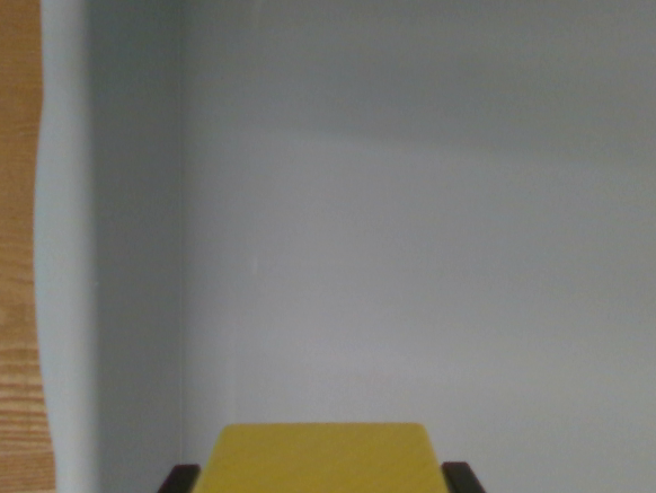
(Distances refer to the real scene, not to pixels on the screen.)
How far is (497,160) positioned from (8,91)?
10.19 inches

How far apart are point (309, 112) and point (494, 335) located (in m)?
0.156

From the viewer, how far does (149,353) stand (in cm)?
32.1

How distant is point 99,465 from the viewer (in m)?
0.267

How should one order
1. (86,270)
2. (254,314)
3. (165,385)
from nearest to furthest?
(86,270)
(165,385)
(254,314)

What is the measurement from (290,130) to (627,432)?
0.804 feet

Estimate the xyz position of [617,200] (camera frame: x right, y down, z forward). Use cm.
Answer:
(15.1, -2.4, 36.5)

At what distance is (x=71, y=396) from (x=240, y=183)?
14.9 cm

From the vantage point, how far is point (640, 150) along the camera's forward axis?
361mm

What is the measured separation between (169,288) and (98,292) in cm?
8.8

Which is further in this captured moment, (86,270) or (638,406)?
(638,406)

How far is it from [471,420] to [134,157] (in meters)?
0.226

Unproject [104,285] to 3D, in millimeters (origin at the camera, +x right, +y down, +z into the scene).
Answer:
(-86, 15, 264)

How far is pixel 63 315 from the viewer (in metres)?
0.250

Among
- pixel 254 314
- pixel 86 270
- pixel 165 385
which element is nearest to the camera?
pixel 86 270

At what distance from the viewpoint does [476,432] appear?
0.380 meters

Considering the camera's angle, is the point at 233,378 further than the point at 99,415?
Yes

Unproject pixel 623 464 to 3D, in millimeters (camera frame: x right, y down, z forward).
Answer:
(162, 119, 381)

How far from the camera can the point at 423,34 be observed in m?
0.356

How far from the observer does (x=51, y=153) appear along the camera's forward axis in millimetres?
242

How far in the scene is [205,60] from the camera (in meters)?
0.357

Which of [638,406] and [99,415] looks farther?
[638,406]

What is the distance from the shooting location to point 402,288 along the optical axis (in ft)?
1.219
